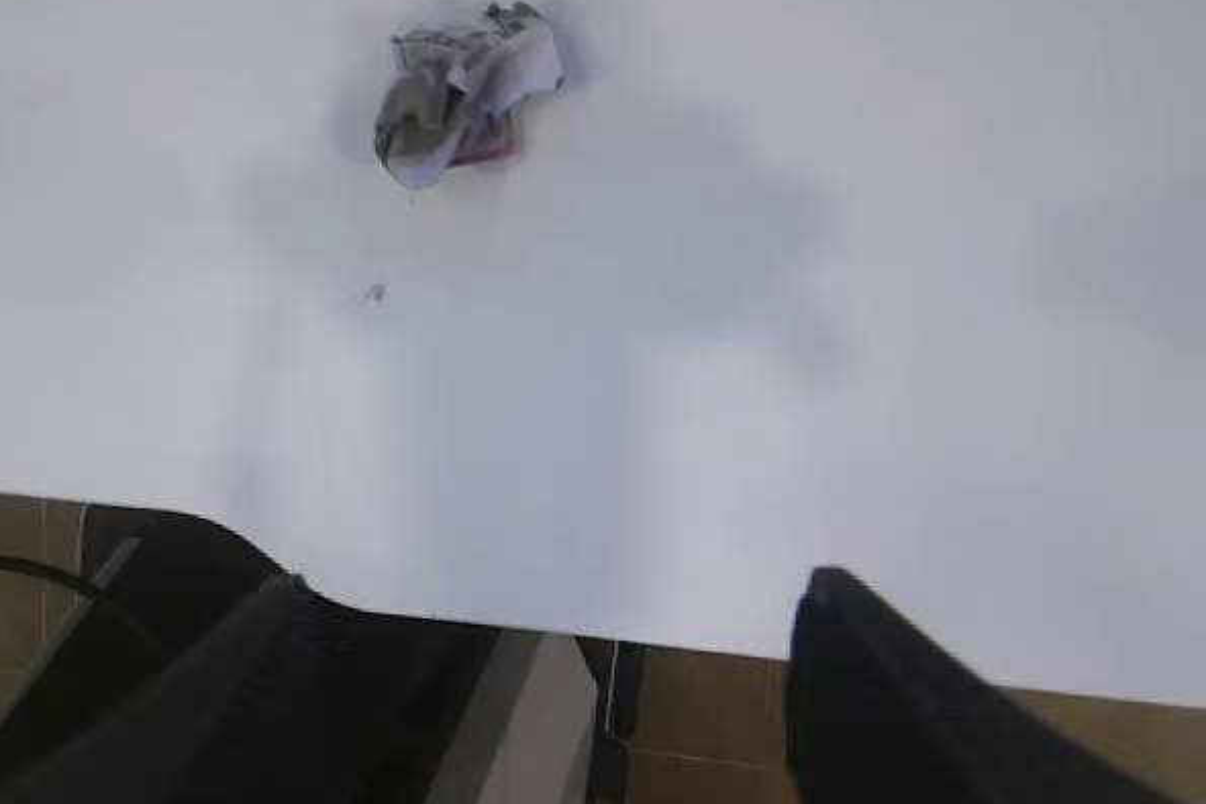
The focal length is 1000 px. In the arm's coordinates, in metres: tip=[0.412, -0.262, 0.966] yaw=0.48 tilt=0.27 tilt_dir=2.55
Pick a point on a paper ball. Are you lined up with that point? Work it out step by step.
Paper ball: pixel (462, 92)
Spot straight below the gripper: (613, 364)
Gap right in the picture ≈ -0.039 m
Gap up in the picture ≈ 0.074 m
Picture right, in the arm's axes = (cos(yaw), sin(yaw)) = (cos(0.48), sin(0.48)) = (0.887, 0.462)
Picture up, in the arm's axes = (-sin(yaw), cos(yaw)) = (-0.462, 0.887)
Move = gap right × picture right + gap up × picture up = -0.039 × (0.887, 0.462) + 0.074 × (-0.462, 0.887) = (-0.069, 0.048) m
Target = tip + move = (0.412, -0.262) + (-0.069, 0.048) = (0.343, -0.214) m
Length of the move = √((-0.069)² + 0.048²) = 0.084 m
Lined up (within 0.02 m)? 0.084 ≥ 0.02, so no
